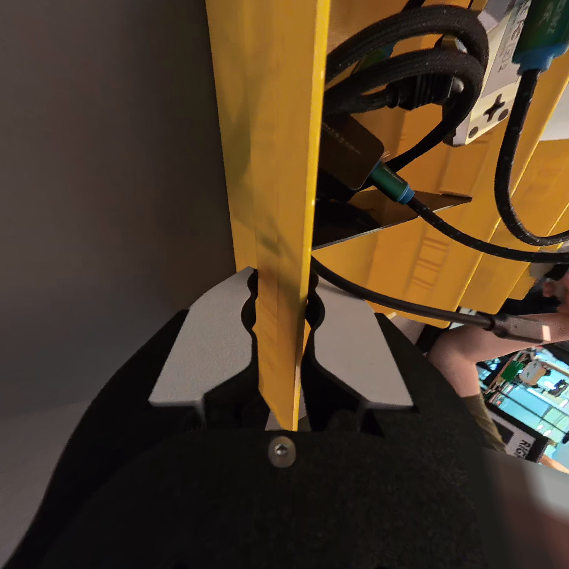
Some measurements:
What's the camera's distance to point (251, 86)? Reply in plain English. Around 9.8 cm.
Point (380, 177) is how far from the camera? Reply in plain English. 14.2 cm.
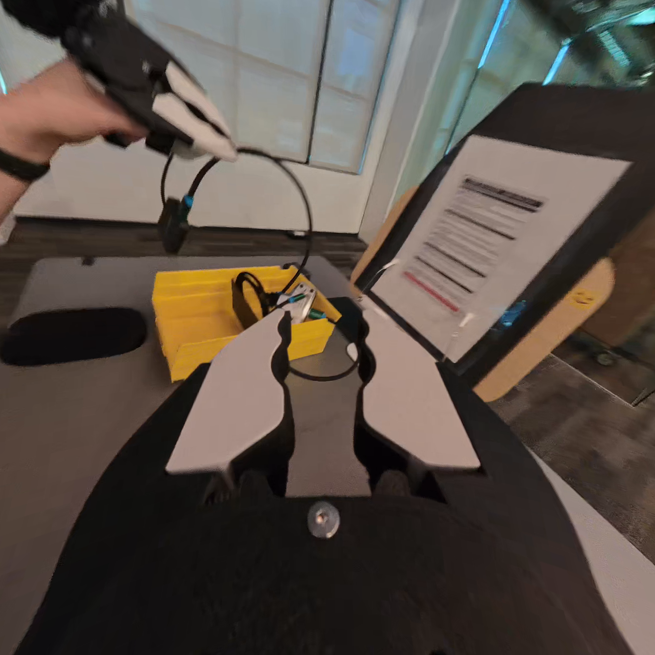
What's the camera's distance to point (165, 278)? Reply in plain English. Around 51.1 cm.
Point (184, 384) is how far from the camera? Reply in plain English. 8.5 cm.
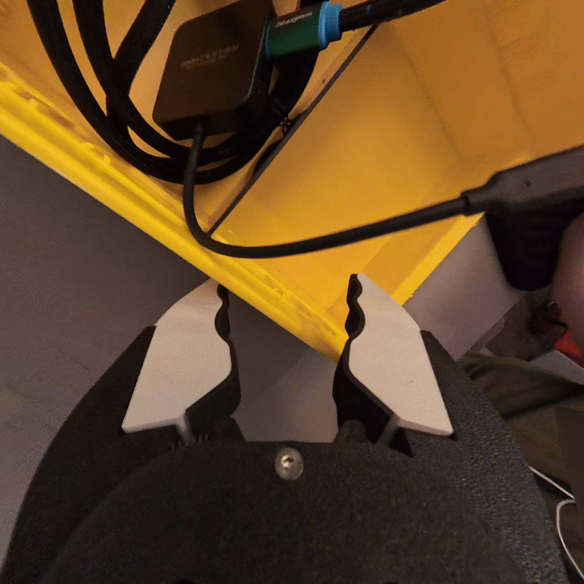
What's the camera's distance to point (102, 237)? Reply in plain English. Around 16.3 cm.
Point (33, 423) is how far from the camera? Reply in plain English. 18.9 cm.
